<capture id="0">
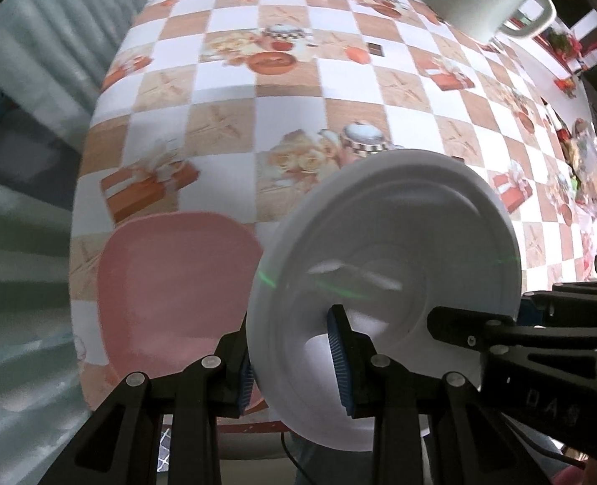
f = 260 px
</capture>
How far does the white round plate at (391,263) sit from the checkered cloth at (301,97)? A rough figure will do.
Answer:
about 0.19m
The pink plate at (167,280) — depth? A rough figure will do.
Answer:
about 0.18m
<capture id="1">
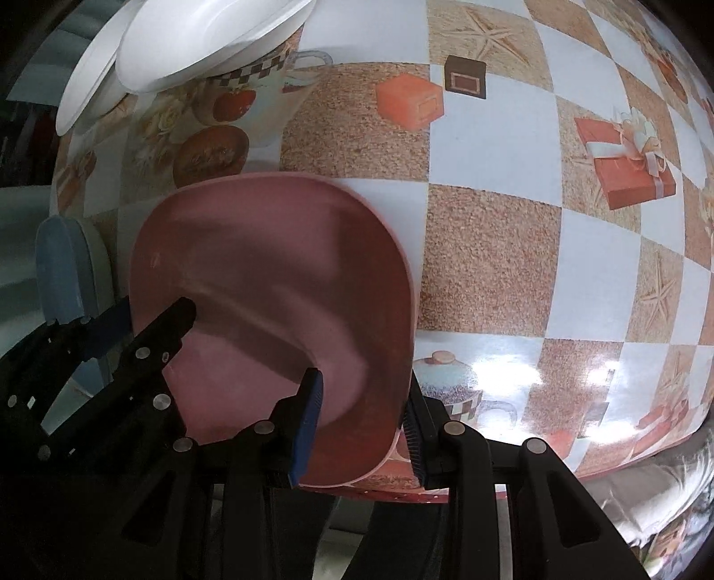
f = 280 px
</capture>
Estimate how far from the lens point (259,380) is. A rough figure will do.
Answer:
about 0.13m
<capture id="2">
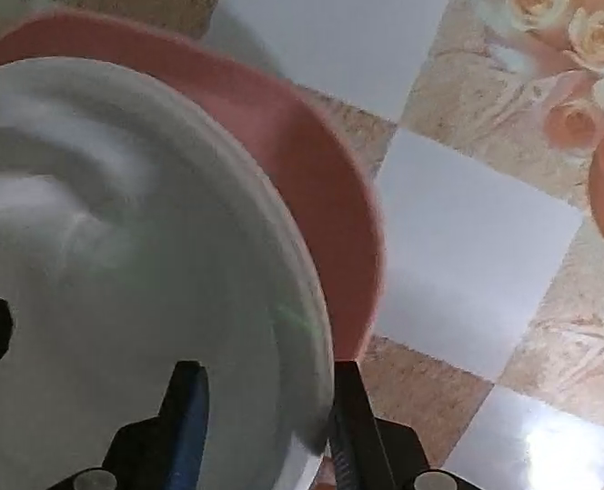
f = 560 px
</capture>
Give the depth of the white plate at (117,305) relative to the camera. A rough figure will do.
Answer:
about 0.17m
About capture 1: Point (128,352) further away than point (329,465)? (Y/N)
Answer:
N
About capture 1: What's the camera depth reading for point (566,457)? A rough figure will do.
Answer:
about 0.13m
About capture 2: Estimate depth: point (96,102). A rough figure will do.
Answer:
about 0.12m
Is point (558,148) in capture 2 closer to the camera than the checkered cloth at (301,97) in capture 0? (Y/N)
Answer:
Y
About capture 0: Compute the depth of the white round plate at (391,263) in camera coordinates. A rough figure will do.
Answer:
about 0.13m
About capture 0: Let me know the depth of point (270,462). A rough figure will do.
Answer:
about 0.57m
